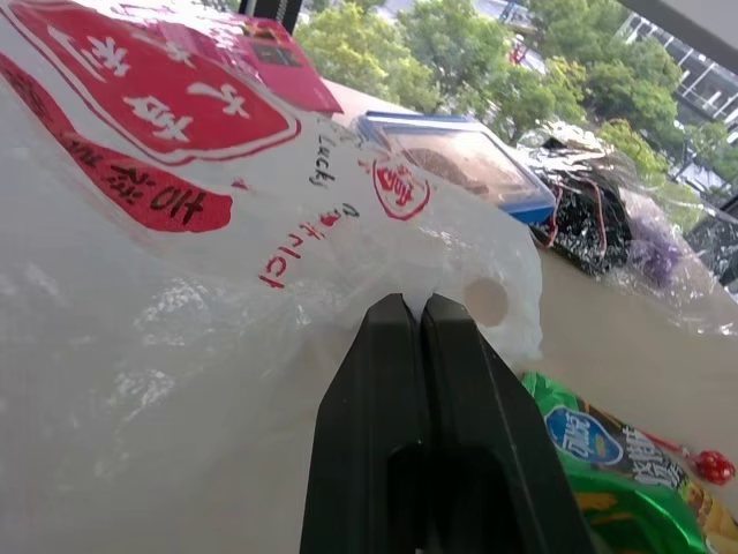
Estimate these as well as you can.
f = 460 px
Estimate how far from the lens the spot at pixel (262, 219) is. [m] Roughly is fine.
Looks like 0.12 m.

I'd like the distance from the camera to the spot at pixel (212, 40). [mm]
About 333 mm.

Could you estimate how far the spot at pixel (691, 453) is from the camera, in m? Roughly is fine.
Depth: 0.37 m.

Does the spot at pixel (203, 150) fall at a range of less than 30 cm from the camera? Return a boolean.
true

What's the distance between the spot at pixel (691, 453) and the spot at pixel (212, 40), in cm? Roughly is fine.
Around 49 cm, point to point.

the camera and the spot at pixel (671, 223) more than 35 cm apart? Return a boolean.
true

